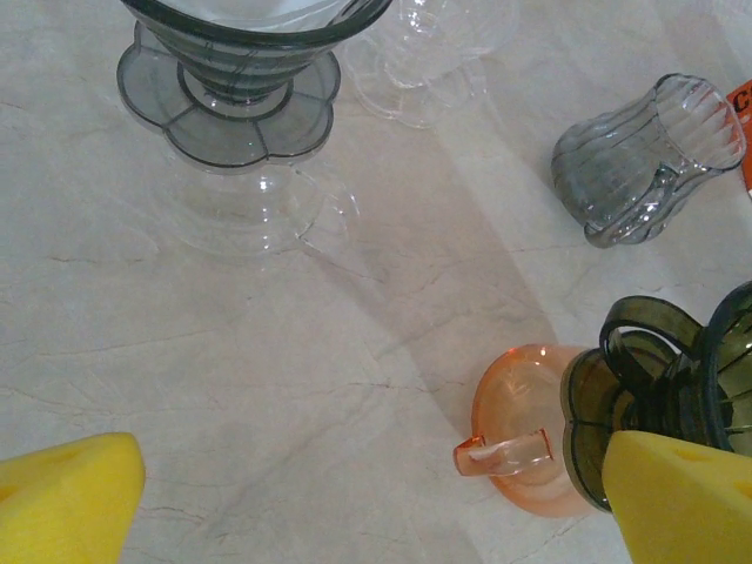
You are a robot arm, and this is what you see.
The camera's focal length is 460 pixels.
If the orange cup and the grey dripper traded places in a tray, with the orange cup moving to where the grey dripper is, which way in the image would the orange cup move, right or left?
Left.

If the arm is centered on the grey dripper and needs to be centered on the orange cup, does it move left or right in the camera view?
Right.

